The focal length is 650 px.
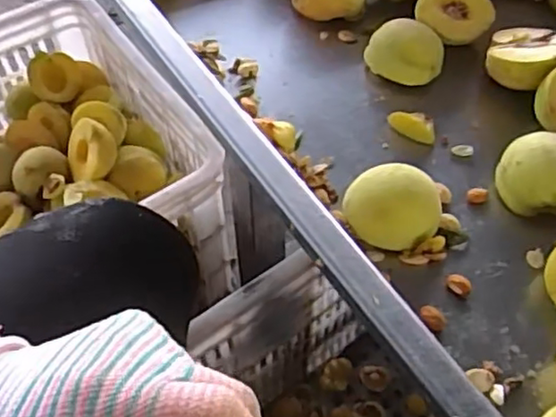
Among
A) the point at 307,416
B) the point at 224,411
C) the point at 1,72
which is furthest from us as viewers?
the point at 1,72

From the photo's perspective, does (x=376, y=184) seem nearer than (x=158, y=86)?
Yes

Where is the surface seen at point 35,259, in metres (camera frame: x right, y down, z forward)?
(-0.159, 0.034, 0.429)

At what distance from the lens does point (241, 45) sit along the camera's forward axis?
1.809 feet

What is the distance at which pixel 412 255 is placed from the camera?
416mm

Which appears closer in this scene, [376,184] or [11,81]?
[376,184]

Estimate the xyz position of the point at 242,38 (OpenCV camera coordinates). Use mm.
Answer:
(-30, -147, 560)

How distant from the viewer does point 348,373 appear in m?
0.767

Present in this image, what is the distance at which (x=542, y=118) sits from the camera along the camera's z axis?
18.43 inches

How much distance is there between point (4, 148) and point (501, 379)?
60.8 cm

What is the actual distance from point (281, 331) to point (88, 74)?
0.439m

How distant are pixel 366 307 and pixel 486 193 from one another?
0.539 feet

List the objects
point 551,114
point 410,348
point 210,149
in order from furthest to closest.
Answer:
point 210,149 → point 551,114 → point 410,348

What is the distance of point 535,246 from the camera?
0.432 metres

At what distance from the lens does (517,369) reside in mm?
377

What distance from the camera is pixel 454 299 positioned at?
40.6 cm

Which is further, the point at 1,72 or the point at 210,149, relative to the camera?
the point at 1,72

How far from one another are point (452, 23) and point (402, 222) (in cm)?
20.9

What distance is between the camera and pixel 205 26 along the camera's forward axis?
0.573m

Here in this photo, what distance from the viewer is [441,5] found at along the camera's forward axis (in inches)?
20.76

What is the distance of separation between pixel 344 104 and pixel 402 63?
0.057 metres

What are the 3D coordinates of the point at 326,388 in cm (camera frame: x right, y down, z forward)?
(5.7, 21.1, 76.2)

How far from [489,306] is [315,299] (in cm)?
23.3
